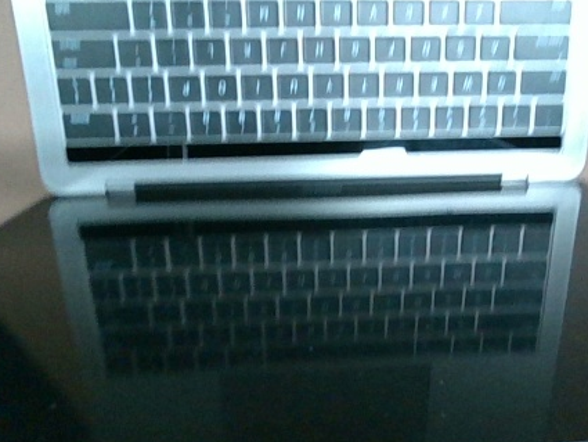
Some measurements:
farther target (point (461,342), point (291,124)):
point (291,124)
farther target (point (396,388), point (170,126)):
point (170,126)
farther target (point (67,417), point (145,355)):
point (145,355)
